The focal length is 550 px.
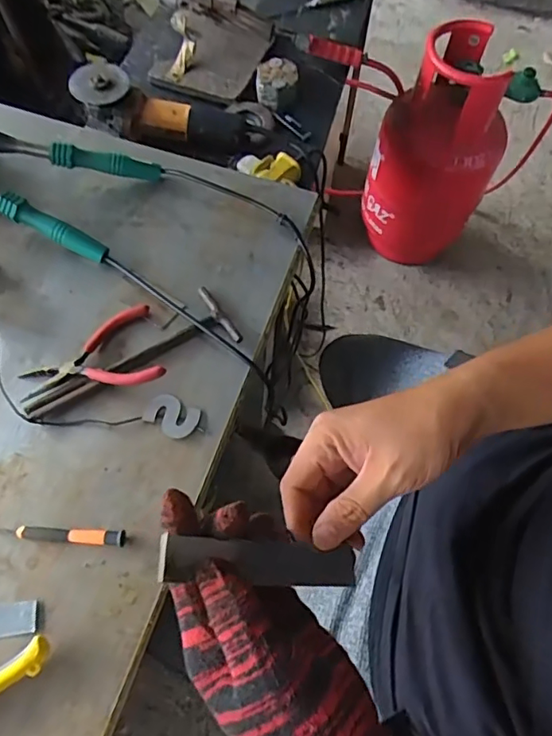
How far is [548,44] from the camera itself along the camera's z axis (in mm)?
2111

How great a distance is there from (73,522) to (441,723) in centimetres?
34.2

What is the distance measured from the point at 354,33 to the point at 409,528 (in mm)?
999

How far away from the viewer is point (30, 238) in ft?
2.148

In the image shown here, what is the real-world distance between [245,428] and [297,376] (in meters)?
0.195

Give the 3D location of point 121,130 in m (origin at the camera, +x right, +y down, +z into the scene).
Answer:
(-0.256, -0.393, 0.903)

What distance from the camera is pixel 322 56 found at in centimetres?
102.8

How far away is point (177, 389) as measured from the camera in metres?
0.563

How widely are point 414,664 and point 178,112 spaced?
838 millimetres

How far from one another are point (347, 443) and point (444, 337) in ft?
4.099

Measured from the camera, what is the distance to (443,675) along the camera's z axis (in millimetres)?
399

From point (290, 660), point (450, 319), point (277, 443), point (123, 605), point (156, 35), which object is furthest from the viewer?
point (450, 319)

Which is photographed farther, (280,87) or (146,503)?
(280,87)

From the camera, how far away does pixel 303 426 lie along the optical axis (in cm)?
134.2

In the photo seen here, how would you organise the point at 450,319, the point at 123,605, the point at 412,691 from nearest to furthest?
the point at 412,691 < the point at 123,605 < the point at 450,319

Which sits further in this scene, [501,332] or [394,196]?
[501,332]

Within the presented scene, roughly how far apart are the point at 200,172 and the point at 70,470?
39.2cm

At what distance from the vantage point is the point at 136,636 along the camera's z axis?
1.538 feet

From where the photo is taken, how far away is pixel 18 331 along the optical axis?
59.4 centimetres

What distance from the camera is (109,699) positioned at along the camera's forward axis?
1.460ft

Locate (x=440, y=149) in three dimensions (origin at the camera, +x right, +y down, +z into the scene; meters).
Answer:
(0.368, -0.491, 1.224)

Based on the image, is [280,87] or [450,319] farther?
[450,319]

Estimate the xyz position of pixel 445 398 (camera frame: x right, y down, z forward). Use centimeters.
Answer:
(10.3, 1.8, 33.0)
